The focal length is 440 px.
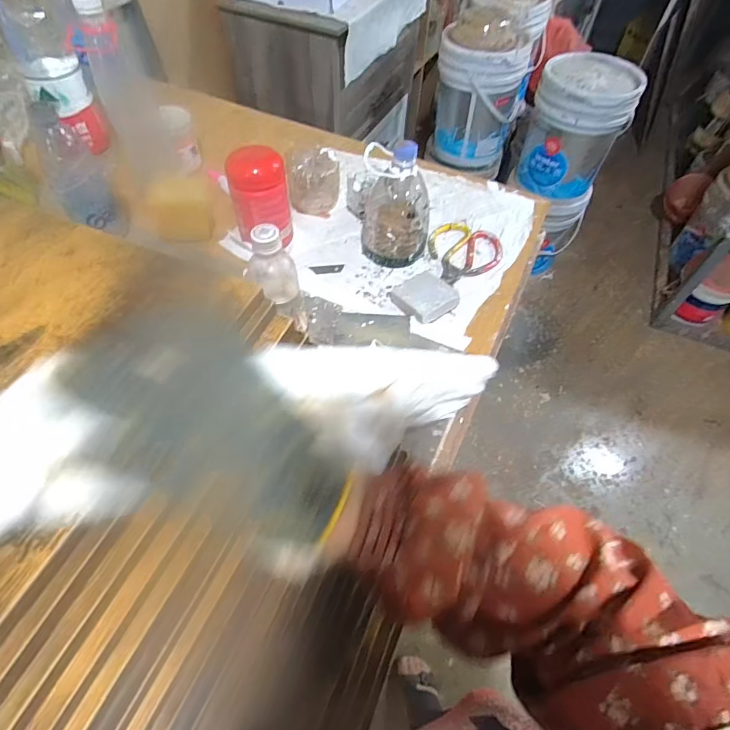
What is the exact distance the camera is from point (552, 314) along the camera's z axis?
1749mm

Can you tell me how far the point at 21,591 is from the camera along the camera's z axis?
0.648ft

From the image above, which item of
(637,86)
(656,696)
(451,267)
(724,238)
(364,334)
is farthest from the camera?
(724,238)

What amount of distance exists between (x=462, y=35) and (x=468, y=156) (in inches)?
14.62

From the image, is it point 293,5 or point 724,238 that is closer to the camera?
point 293,5

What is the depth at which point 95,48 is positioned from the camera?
0.564 meters

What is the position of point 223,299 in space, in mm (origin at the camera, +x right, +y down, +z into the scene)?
(-95, -44, 296)

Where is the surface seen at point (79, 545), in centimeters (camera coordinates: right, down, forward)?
(-13.9, 8.8, 21.4)

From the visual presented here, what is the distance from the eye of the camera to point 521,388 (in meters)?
1.565

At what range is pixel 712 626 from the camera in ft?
0.648

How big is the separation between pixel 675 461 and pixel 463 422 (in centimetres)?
121.7

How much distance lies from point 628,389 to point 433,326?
50.32 inches

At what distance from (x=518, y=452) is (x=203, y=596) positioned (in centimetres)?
131.5

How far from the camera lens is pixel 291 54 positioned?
1258 millimetres

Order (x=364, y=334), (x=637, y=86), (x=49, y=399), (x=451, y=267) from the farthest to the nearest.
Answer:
(x=637, y=86) → (x=451, y=267) → (x=364, y=334) → (x=49, y=399)

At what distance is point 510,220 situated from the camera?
76.9 cm

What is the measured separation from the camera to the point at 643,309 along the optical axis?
70.46 inches

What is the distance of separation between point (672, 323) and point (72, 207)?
77.75 inches

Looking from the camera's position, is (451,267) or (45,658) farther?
(451,267)

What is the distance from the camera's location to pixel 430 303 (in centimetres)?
60.4

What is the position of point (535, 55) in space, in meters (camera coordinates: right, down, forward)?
(0.707, -1.278, 1.817)

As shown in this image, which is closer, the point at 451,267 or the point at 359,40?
the point at 451,267

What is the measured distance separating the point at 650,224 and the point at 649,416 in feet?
3.708
